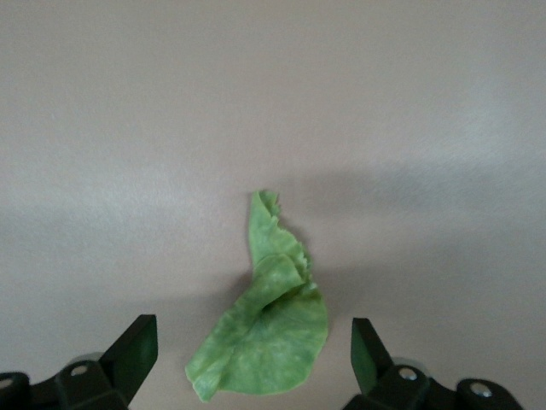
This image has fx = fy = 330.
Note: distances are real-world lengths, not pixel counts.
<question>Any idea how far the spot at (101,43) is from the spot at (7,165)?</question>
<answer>10.9 centimeters or so.</answer>
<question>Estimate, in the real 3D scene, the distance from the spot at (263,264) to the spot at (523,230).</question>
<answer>Looks like 19.0 centimeters.</answer>
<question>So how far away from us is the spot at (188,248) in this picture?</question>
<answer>About 23.6 centimeters.</answer>
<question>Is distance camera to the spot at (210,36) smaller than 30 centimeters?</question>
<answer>Yes</answer>
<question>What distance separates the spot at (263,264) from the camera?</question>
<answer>I'd say 22.7 centimeters.</answer>
